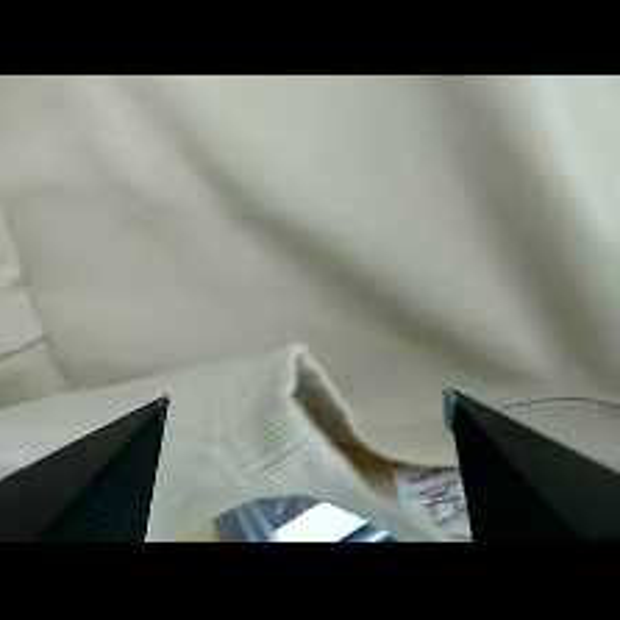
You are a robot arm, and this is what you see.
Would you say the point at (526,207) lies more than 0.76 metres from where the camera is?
Nope
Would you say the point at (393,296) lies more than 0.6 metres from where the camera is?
Nope
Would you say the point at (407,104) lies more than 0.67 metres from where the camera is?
Nope
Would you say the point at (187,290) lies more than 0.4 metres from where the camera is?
Nope
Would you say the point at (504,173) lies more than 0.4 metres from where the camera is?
Nope
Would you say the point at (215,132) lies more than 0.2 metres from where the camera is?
Yep
